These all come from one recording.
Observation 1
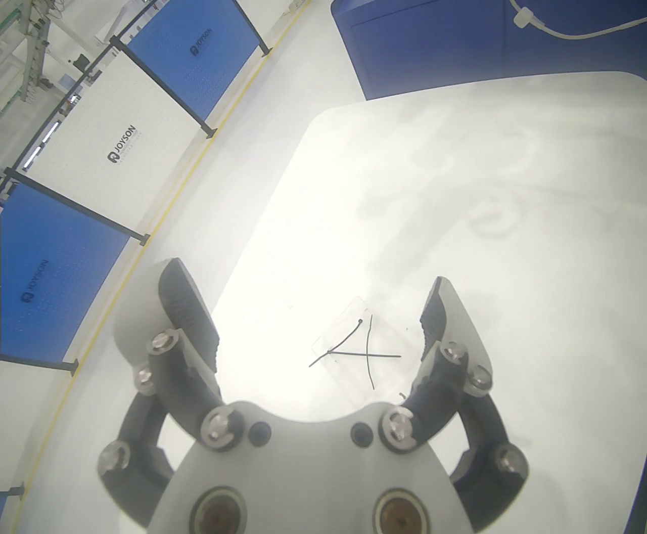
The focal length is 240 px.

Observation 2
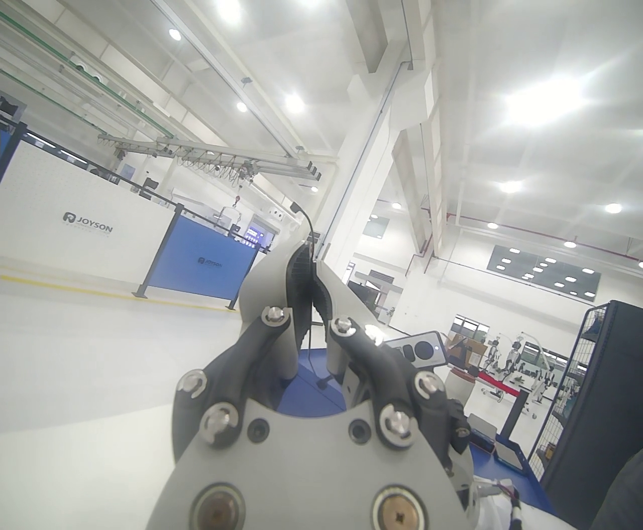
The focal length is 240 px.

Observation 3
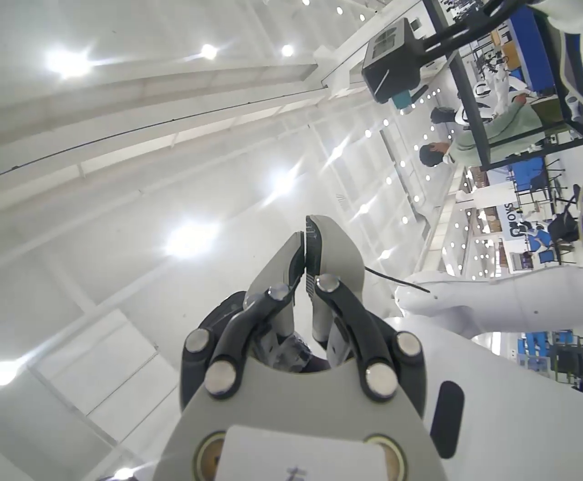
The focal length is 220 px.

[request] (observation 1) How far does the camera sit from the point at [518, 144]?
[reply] around 32.0 centimetres
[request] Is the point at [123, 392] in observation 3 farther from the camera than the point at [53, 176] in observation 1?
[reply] yes
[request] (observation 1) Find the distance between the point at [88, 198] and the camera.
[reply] around 212.1 centimetres
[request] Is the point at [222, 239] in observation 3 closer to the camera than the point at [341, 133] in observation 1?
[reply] no
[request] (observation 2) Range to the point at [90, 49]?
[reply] around 371.2 centimetres
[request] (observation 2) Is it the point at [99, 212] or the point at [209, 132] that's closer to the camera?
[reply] the point at [99, 212]
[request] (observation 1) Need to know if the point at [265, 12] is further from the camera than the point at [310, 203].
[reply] yes
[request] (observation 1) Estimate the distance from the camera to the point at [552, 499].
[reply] around 18.2 centimetres
